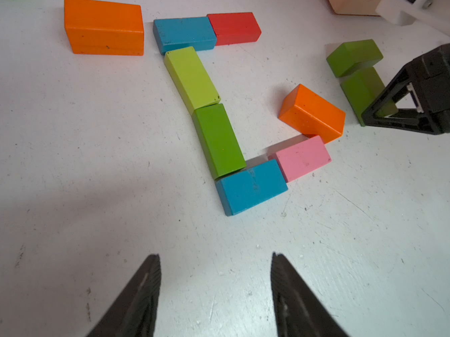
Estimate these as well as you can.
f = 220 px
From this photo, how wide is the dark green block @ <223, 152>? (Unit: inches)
Approximately 1.2 inches.
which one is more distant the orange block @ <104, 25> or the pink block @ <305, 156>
The pink block is further away.
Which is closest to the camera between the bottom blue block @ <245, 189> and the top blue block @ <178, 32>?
The closer one is the bottom blue block.
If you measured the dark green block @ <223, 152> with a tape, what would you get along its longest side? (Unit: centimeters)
It comes to about 6.0 centimeters.
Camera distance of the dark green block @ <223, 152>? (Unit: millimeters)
Estimated at 195 millimeters.
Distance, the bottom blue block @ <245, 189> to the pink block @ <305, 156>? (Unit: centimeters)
roughly 7.3 centimeters
